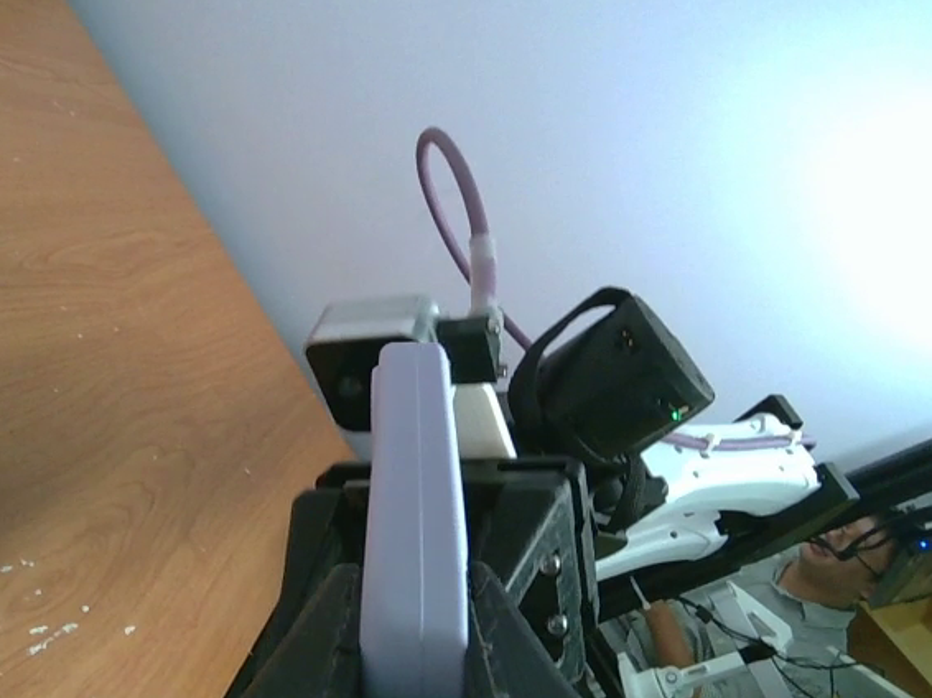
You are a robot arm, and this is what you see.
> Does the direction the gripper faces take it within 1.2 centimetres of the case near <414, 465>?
No.
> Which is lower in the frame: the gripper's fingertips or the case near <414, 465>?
The gripper's fingertips.
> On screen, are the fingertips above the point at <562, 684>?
Yes.
